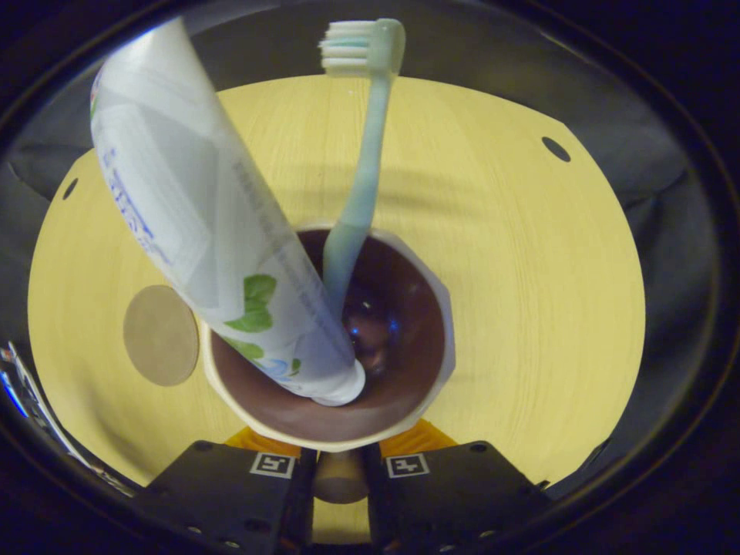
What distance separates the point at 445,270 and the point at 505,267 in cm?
5.5

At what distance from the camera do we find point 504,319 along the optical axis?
0.169 m

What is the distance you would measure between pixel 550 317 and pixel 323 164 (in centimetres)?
24.7

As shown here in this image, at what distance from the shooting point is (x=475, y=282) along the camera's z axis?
0.173 meters

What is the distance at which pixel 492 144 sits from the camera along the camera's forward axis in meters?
0.211

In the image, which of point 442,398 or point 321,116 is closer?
point 442,398

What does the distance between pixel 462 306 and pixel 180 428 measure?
258 mm

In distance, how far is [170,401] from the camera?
12.7 centimetres

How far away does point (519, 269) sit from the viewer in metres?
0.180

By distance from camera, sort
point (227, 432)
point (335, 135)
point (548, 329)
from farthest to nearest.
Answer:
point (335, 135) → point (548, 329) → point (227, 432)

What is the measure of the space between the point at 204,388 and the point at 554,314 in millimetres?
298

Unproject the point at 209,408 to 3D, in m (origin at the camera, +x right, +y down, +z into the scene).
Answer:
(-0.119, 0.114, 0.132)

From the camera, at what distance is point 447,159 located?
0.197m

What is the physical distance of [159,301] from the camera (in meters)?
0.144

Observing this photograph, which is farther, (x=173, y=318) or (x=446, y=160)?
(x=446, y=160)

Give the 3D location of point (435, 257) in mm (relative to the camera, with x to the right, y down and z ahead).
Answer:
(48, -17, 175)

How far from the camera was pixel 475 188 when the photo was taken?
0.631 ft

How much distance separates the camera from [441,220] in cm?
18.2

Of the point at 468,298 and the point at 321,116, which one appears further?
the point at 321,116

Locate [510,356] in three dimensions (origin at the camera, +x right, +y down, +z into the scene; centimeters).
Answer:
(11.3, 6.9, 16.4)

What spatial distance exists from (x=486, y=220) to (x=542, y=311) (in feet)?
0.330

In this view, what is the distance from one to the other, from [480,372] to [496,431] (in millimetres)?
71

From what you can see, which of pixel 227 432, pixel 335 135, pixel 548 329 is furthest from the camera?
pixel 335 135
